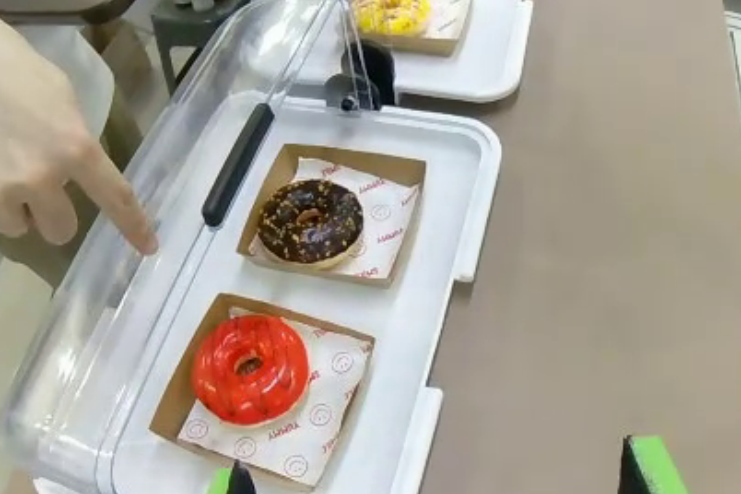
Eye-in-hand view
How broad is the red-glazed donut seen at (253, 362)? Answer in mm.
91 mm
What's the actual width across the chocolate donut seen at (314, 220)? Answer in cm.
9.0 cm
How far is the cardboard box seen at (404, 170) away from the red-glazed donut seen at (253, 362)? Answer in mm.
225 mm
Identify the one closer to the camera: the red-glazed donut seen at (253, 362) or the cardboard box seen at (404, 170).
The red-glazed donut
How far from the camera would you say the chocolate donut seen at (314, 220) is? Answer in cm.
57.8 cm
